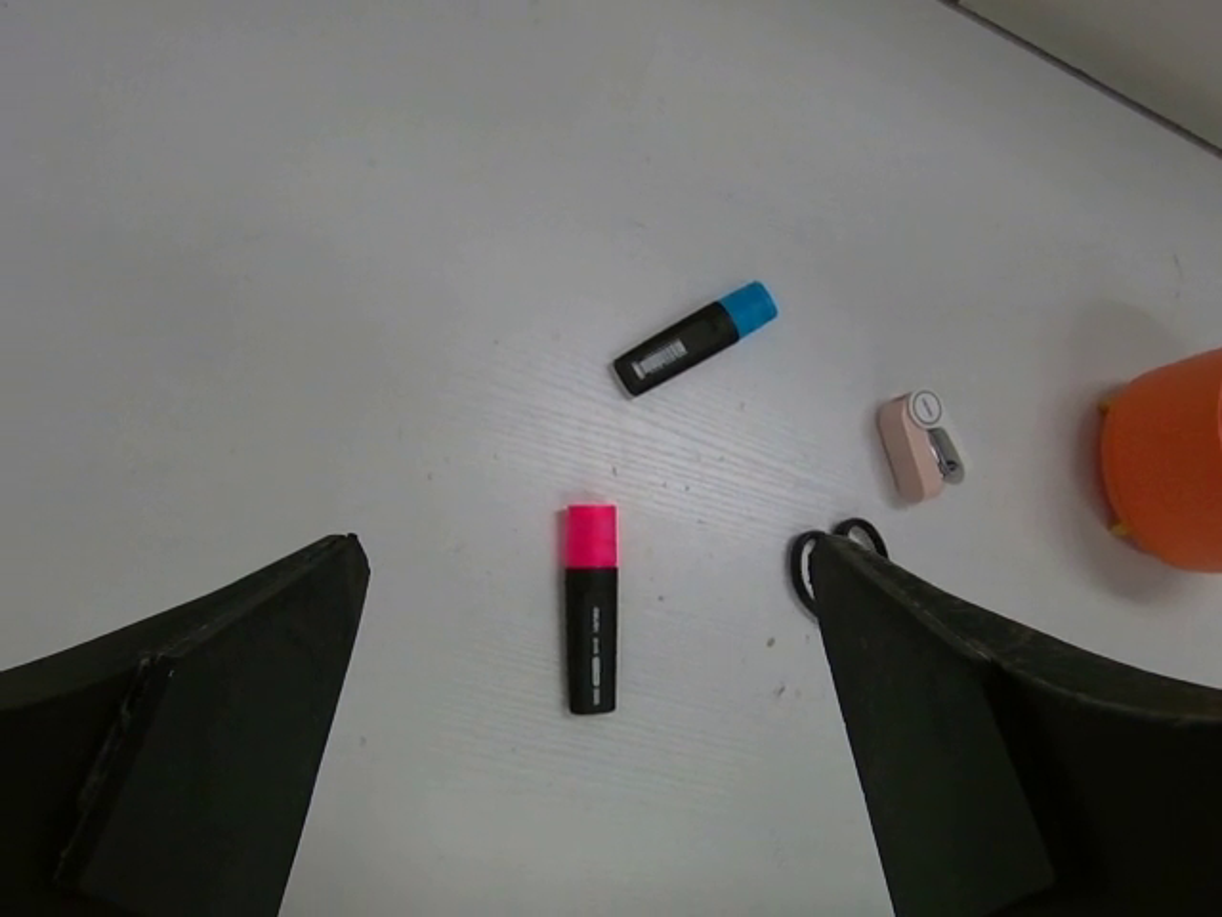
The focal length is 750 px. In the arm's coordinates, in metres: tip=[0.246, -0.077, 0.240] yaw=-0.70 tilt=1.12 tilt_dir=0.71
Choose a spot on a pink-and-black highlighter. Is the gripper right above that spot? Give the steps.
Pink-and-black highlighter: pixel (592, 539)
Where the gripper would land: (456, 596)
Error right in the picture ≈ 0.066 m
Error up in the picture ≈ 0.028 m
Picture right, in the arm's axes = (cos(yaw), sin(yaw)) = (cos(-0.70), sin(-0.70)) = (0.765, -0.644)
Picture up, in the arm's axes = (-sin(yaw), cos(yaw)) = (0.644, 0.765)
Move = error right × picture right + error up × picture up = 0.066 × (0.765, -0.644) + 0.028 × (0.644, 0.765) = (0.069, -0.021) m
Target = tip + move = (0.246, -0.077) + (0.069, -0.021) = (0.315, -0.098) m
Distance to move = √(0.069² + (-0.021)²) = 0.072 m
Lined up (within 0.02 m)? 0.072 ≥ 0.02, so no
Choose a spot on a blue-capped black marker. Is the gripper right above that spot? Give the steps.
Blue-capped black marker: pixel (739, 314)
Where the gripper would land: (456, 596)
Error right in the picture ≈ 0.151 m
Error up in the picture ≈ 0.159 m
Picture right, in the arm's axes = (cos(yaw), sin(yaw)) = (cos(-0.70), sin(-0.70)) = (0.765, -0.644)
Picture up, in the arm's axes = (-sin(yaw), cos(yaw)) = (0.644, 0.765)
Move = error right × picture right + error up × picture up = 0.151 × (0.765, -0.644) + 0.159 × (0.644, 0.765) = (0.218, 0.024) m
Target = tip + move = (0.246, -0.077) + (0.218, 0.024) = (0.464, -0.053) m
Distance to move = √(0.218² + 0.024²) = 0.219 m
Lined up (within 0.02 m)? 0.219 ≥ 0.02, so no
